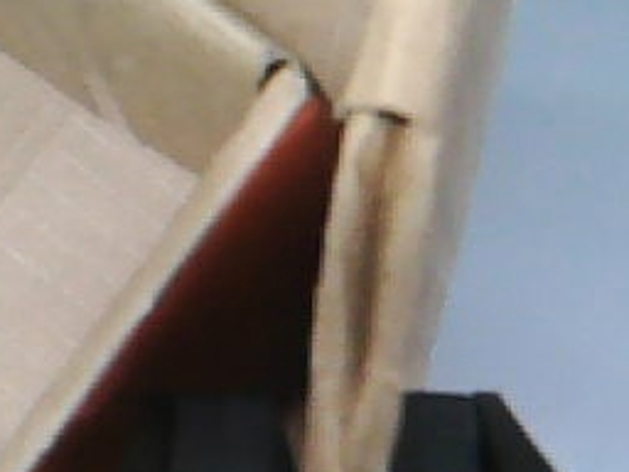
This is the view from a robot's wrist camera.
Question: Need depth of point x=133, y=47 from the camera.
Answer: 19.5 cm

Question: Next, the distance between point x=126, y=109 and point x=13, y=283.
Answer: 5.7 cm

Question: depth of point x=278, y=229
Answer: 13.2 cm

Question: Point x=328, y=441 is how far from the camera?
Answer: 9.2 cm

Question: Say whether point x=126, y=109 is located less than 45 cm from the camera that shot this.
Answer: Yes

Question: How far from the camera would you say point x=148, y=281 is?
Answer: 11.9 cm

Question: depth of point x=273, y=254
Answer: 13.4 cm

